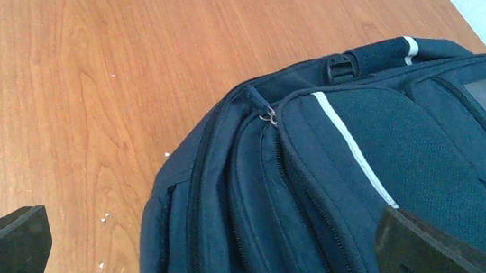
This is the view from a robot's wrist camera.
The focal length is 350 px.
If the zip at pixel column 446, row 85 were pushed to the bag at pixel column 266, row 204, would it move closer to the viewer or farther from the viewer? closer
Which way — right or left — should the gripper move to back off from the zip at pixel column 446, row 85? left
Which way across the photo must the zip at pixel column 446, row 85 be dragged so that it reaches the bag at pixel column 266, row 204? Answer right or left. left
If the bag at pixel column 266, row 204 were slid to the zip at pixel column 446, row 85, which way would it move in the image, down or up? up
